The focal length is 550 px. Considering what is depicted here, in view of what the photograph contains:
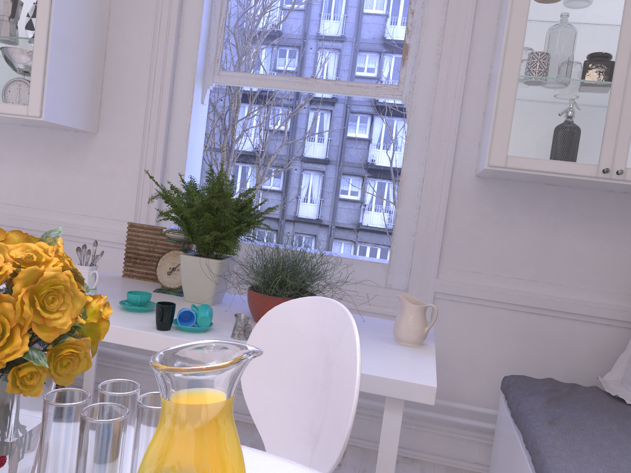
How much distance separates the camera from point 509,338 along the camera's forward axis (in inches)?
91.4

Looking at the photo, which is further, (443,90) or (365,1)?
(365,1)

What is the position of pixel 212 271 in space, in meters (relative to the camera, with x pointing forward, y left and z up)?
(1.95, 0.37, -0.13)

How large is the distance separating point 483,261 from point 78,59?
6.57ft

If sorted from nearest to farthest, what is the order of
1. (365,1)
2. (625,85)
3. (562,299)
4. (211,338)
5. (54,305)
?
(54,305)
(211,338)
(625,85)
(562,299)
(365,1)

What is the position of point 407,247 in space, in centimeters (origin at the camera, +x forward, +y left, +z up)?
(243, -41, -5)

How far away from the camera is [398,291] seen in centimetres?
241

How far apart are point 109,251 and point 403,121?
3.75 m

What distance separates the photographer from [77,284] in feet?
2.11

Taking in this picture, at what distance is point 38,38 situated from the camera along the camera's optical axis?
2.27m

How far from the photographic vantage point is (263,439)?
49.3 inches

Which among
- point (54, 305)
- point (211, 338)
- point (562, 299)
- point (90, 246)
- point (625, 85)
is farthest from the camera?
point (90, 246)

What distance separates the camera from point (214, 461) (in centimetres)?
52

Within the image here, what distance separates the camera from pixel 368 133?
18.8 feet

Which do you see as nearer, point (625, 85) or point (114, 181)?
point (625, 85)

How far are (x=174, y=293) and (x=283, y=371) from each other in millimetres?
965

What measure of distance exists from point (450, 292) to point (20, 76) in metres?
2.03

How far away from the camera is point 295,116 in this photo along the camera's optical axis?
5879mm

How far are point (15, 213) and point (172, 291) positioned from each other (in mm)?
1227

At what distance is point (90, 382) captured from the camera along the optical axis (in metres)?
2.37

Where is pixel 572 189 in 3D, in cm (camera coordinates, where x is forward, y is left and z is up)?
(224, -106, 19)

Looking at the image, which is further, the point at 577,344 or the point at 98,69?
the point at 98,69

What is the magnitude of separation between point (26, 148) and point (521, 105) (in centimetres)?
233
